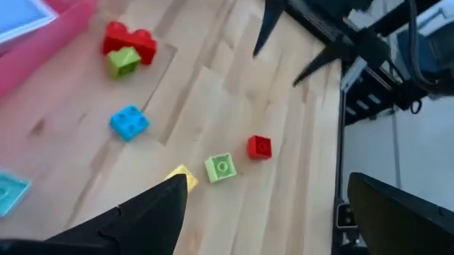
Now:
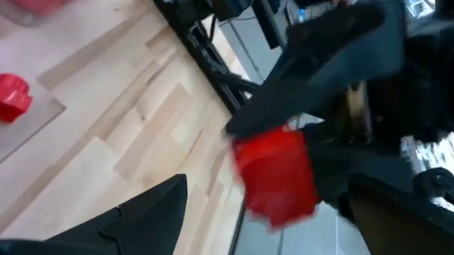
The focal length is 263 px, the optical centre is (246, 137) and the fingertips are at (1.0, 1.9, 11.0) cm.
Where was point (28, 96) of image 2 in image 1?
[154, 40]
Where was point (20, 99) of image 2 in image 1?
[151, 42]
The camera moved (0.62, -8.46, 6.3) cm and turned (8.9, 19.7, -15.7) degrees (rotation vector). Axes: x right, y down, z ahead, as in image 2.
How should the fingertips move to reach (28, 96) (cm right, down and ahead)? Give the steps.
In image 1: (154, 40)
Lens distortion: small
Without the rotation = (154, 40) rotated by (-8.9, -19.7, 15.7) degrees = (75, 34)
Disparity in y = 34 - 96 = -62 px
Pixels from centre = 34 - 137 = -103 px
Depth = (focal length · move down - pixels from centre · move ahead) / disparity = (263 · (-8.46) - (-103) · 6.3) / (-62) = (-2224.98 - (-648.9)) / (-62) = -1576.08 / (-62) = 25.4 cm
Right of the camera ≈ -21.4 cm
Down from the camera ≈ -4.0 cm
Offset = (right, down, depth) - fingertips = (-21.4, -4.0, 25.4) - (1.0, 1.9, 11.0) = (-22.4, -5.9, 14.4) cm
Is that point where the fingertips would close? no
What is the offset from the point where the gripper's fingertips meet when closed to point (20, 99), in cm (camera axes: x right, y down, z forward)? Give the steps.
In image 1: (151, 42)
Lens distortion: small
Without the rotation = (151, 42) rotated by (-8.9, -19.7, 15.7) degrees = (70, 35)
Disparity in y = 35 - 99 = -64 px
Pixels from centre = 35 - 137 = -102 px
Depth = (focal length · move down - pixels from centre · move ahead) / disparity = (263 · (-8.46) - (-102) · 6.3) / (-64) = (-2224.98 - (-642.6)) / (-64) = -1582.38 / (-64) = 24.7 cm
Right of the camera ≈ -21.5 cm
Down from the camera ≈ -3.7 cm
Offset = (right, down, depth) - fingertips = (-21.5, -3.7, 24.7) - (1.0, 1.9, 11.0) = (-22.5, -5.6, 13.7) cm
Is that point where the fingertips would close? no
